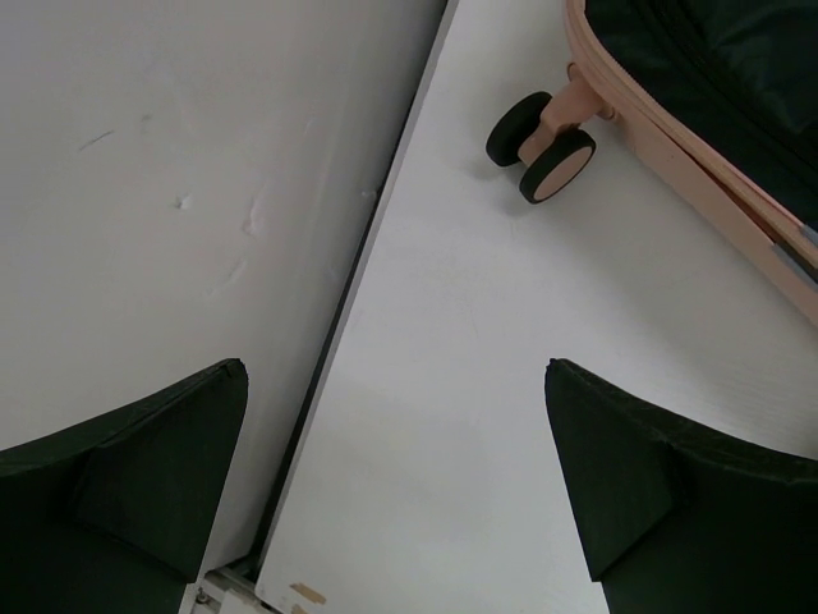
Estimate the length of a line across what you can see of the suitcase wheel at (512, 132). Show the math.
True size ≈ 5.0 cm
Opposite edges: (496, 162), (535, 92)
Apparent size = √((535 − 496)² + (162 − 92)²) = 80 px
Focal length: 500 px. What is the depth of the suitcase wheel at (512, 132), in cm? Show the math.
Depth = focal length × true size ÷ apparent size = 500 × 5.0 ÷ 80 = 31.2 cm
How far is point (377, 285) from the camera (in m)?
0.39
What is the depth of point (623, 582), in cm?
9.6
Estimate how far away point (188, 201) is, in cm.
29.7
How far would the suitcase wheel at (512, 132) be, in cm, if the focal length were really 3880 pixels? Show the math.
Depth = focal length × true size ÷ apparent size = 3880 × 5.0 ÷ 80 = 242.5 cm
